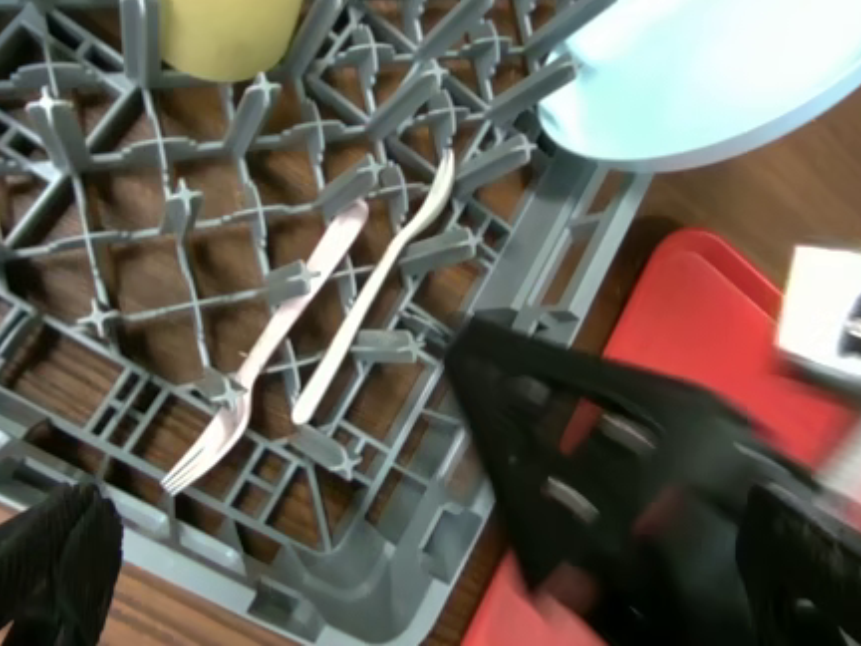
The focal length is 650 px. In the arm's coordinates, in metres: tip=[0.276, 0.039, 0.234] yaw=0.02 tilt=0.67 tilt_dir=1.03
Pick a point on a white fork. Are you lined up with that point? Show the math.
White fork: at (234, 413)
Where the gripper would land, going straight down: (241, 401)
Error right in the picture ≈ -0.003 m
Error up in the picture ≈ -0.005 m
Picture right, in the arm's axes = (cos(yaw), sin(yaw)) = (cos(0.02), sin(0.02)) = (1.000, 0.020)
Picture up, in the arm's axes = (-sin(yaw), cos(yaw)) = (-0.020, 1.000)
Move = error right × picture right + error up × picture up = -0.003 × (1.000, 0.020) + (-0.005) × (-0.020, 1.000) = (-0.003, -0.005) m
Target = tip + move = (0.276, 0.039) + (-0.003, -0.005) = (0.273, 0.034) m
Length of the move = √((-0.003)² + (-0.005)²) = 0.006 m
Lined up (within 0.02 m)? 0.006 < 0.02, so yes
